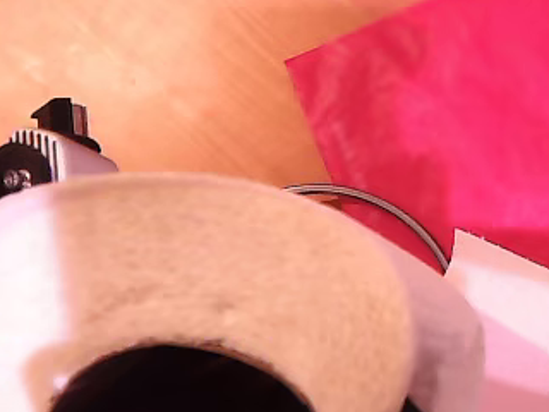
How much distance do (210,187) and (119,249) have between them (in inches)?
0.60

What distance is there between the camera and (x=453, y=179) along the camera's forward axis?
35.2 centimetres

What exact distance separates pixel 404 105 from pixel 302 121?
0.163 feet

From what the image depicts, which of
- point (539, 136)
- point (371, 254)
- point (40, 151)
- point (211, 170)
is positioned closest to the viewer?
point (371, 254)

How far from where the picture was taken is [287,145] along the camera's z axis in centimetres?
37.9

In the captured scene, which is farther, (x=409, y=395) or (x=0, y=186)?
(x=0, y=186)

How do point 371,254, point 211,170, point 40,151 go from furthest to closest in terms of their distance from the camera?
1. point 211,170
2. point 40,151
3. point 371,254

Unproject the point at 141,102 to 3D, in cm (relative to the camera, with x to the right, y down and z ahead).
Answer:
(-6.7, -5.2, 40.4)

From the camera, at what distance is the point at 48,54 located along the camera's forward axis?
0.423 metres

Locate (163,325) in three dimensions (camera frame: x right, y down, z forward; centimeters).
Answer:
(-1.5, 1.7, 10.9)

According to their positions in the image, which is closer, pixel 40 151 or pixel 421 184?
pixel 40 151

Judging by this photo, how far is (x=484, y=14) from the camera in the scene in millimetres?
358

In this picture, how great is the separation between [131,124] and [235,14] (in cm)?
7.6

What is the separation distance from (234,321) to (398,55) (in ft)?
0.920

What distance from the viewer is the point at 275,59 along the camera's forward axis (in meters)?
0.387

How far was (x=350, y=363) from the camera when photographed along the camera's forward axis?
0.107 metres

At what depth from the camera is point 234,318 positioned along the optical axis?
108 millimetres

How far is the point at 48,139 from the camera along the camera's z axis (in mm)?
230

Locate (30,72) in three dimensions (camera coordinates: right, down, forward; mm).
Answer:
(-127, -69, 425)

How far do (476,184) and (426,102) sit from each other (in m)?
0.045

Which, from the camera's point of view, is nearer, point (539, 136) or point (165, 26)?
point (539, 136)

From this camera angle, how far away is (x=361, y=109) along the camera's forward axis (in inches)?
14.53
